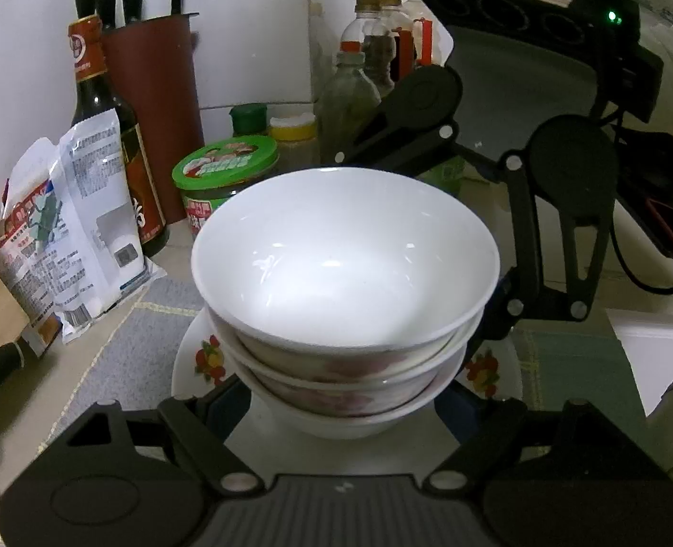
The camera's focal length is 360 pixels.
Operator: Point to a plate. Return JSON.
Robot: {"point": [195, 355]}
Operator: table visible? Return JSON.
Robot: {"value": true}
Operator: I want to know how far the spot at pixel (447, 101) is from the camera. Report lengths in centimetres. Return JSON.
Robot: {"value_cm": 16.1}
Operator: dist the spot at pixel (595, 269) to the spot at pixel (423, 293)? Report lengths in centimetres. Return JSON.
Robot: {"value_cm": 7.6}
